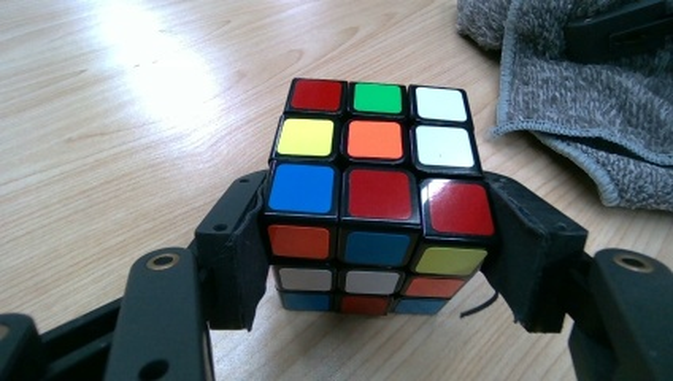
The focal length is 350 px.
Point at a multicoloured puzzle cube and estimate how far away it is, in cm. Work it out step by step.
Location: (378, 170)
Edge pixels: (267, 192), (489, 205)
Size in pixels = sqrt((489 - 267)^2 + (205 - 192)^2) = 222 px
Real size: about 5.2 cm
Depth = focal length * real size / size in pixels = 350 * 5.2 / 222 = 8.2 cm
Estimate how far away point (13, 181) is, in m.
0.15
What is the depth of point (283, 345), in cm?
11.5
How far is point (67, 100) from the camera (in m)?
0.19
